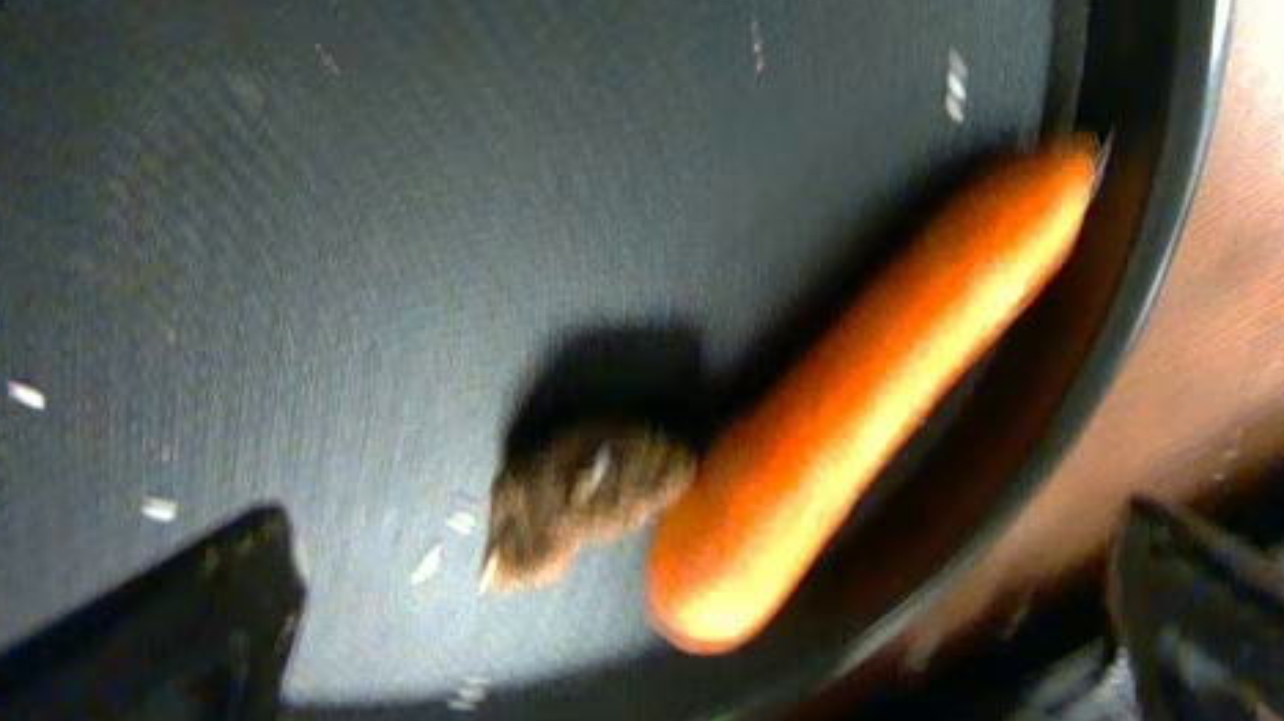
64 millimetres of clearance, enough for the carrot at (794, 464)?
=> yes
Give the true size of the carrot at (794, 464) along its longest axis. Measure in millimetres.
=> 133 millimetres
Estimate the distance between the camera and the carrot at (794, 464). Measure in millimetres.
=> 185 millimetres
